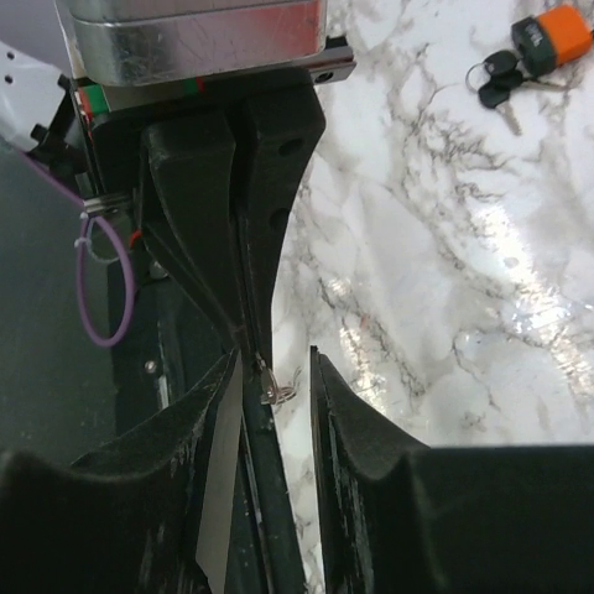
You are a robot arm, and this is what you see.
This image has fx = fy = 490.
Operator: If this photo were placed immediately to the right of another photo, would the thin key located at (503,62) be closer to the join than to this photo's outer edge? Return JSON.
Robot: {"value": "no"}
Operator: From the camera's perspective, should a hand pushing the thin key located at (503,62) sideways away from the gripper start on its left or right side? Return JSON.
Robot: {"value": "left"}
